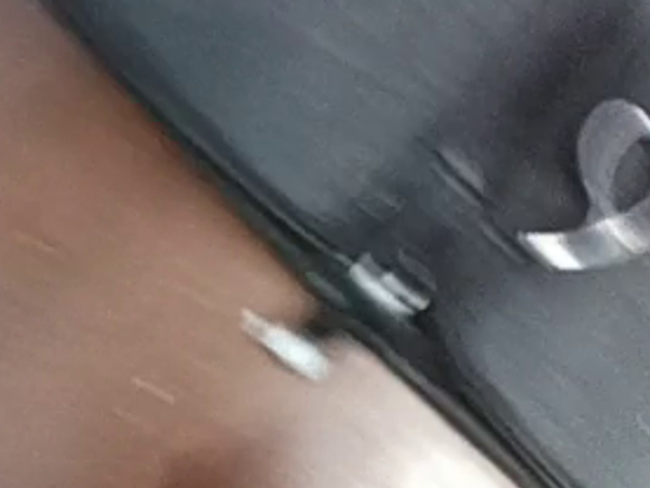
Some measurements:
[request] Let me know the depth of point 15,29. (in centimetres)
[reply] 15.1 centimetres
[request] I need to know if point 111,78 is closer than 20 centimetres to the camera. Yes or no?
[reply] yes
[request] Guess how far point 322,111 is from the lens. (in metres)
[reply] 0.137 metres
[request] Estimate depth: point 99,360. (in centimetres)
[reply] 14.6 centimetres
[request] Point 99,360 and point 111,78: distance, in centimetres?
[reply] 5.7 centimetres
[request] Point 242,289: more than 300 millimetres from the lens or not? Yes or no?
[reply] no
